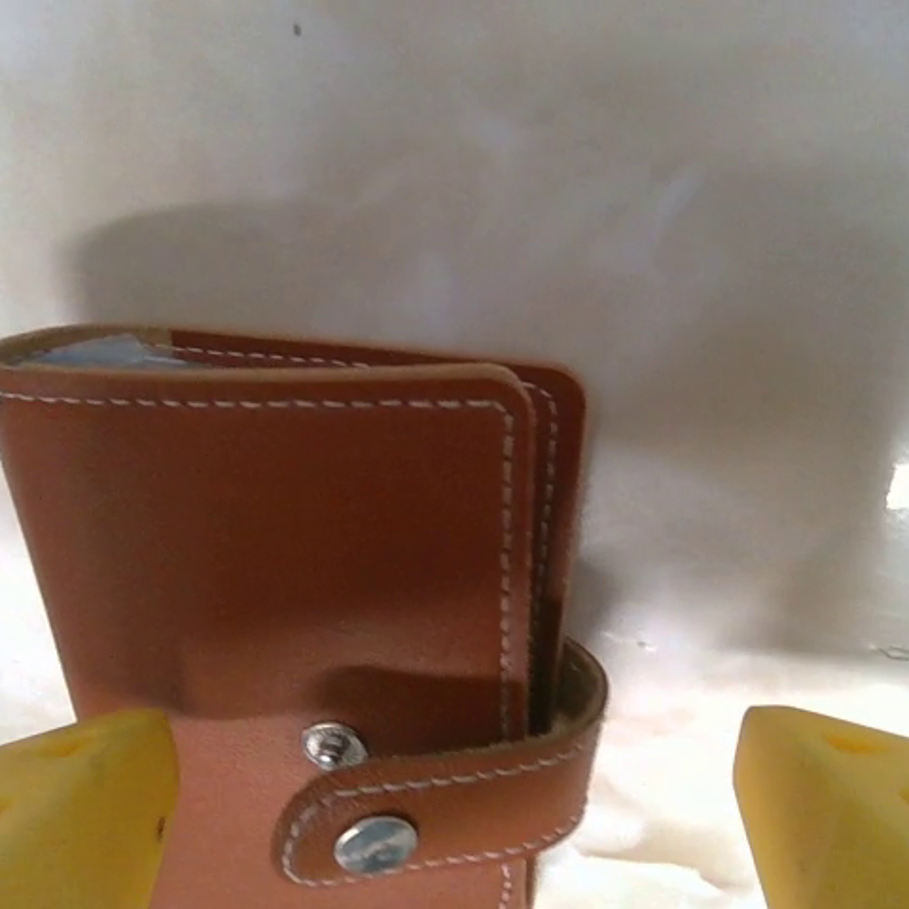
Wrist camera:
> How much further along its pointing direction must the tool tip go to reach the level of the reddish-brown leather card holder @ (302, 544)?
5 mm
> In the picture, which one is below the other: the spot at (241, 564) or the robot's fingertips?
The robot's fingertips
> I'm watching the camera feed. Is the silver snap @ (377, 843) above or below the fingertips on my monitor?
Below
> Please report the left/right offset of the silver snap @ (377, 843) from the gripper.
10 mm left
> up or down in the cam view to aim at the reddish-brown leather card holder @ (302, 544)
Up
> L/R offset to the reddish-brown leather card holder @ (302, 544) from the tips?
18 mm left
